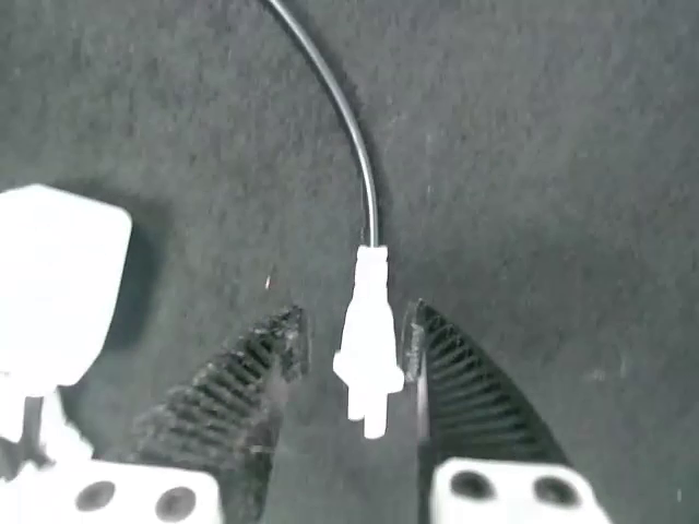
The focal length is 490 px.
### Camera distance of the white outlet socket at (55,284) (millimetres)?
126

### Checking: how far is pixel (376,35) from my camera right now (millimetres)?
124

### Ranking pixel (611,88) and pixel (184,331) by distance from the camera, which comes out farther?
pixel (184,331)

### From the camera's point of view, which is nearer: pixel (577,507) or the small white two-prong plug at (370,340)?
pixel (577,507)

